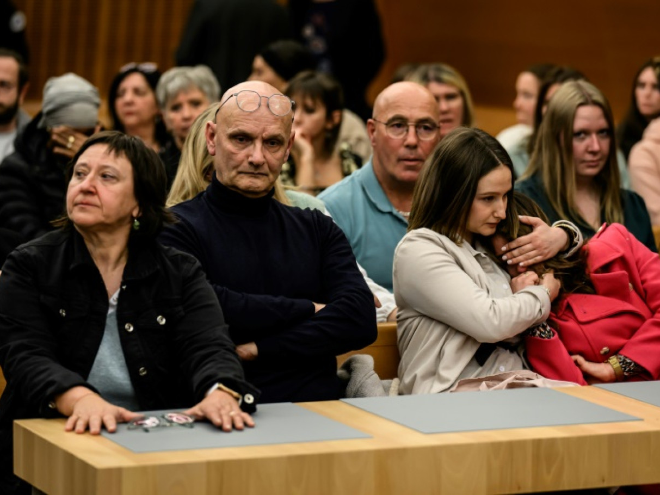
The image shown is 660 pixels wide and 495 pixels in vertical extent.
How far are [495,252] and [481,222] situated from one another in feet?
0.80

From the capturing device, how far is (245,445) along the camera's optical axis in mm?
4695

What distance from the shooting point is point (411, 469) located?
4.81 m

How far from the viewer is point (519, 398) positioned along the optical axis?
222 inches

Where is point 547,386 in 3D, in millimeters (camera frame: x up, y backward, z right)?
(-404, -6122, 632)

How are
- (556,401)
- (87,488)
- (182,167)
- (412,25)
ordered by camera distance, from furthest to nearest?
(412,25), (182,167), (556,401), (87,488)

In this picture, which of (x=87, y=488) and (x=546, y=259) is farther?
(x=546, y=259)

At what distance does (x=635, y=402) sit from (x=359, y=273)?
1.02 m

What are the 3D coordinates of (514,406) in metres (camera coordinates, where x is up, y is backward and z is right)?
(-0.41, -5.48, 0.48)

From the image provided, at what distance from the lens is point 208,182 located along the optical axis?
7.21m

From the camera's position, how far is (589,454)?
200 inches

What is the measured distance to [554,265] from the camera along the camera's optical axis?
259 inches

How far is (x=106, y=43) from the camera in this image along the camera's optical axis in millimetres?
16870

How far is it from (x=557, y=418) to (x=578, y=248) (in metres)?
1.53

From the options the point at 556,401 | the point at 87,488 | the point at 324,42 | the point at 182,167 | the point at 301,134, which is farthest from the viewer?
the point at 324,42

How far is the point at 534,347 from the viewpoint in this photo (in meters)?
6.35

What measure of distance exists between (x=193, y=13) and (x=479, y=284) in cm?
735

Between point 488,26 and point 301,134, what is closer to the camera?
point 301,134

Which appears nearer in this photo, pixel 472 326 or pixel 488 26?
pixel 472 326

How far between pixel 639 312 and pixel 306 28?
26.1 ft

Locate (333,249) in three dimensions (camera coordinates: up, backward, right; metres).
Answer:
(-0.01, -6.30, 0.01)

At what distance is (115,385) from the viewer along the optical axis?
540cm

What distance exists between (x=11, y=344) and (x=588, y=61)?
1094 centimetres
